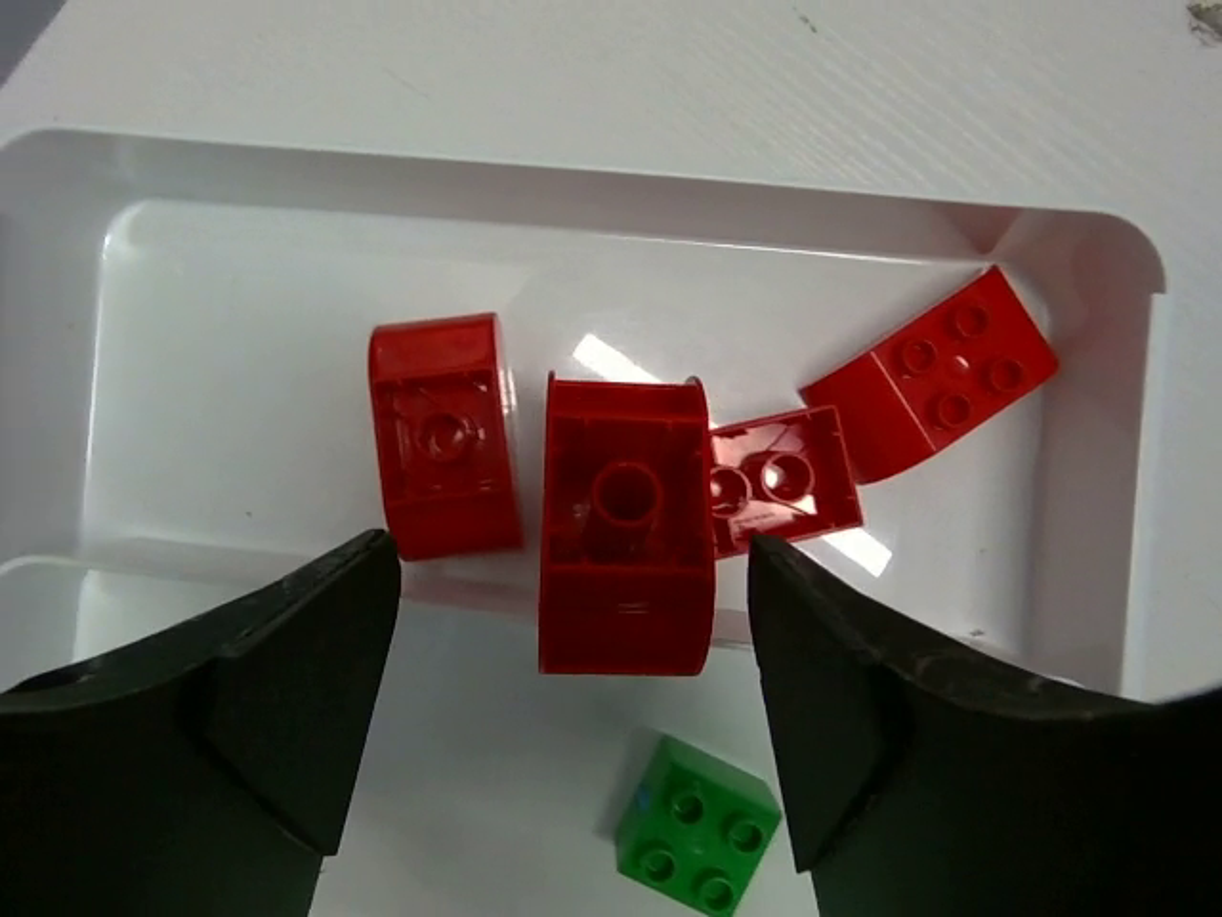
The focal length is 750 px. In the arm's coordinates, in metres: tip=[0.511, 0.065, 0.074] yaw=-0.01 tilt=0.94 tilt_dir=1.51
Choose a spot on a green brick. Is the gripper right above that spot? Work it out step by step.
Green brick: at (697, 826)
Going straight down, the gripper lands at: (567, 543)
Gap right in the picture: about 0.032 m
Gap up in the picture: about -0.070 m
Picture right, in the arm's axes = (cos(yaw), sin(yaw)) = (cos(-0.01), sin(-0.01)) = (1.000, -0.010)
Picture up, in the arm's axes = (-sin(yaw), cos(yaw)) = (0.010, 1.000)
Move = gap right * picture right + gap up * picture up = 0.032 * (1.000, -0.010) + (-0.070) * (0.010, 1.000) = (0.031, -0.070) m
Target = tip + move = (0.511, 0.065) + (0.031, -0.070) = (0.542, -0.005) m
Length of the move = sqrt(0.031^2 + (-0.070)^2) = 0.077 m
Lined up (within 0.02 m)? 0.077 >= 0.02, so no
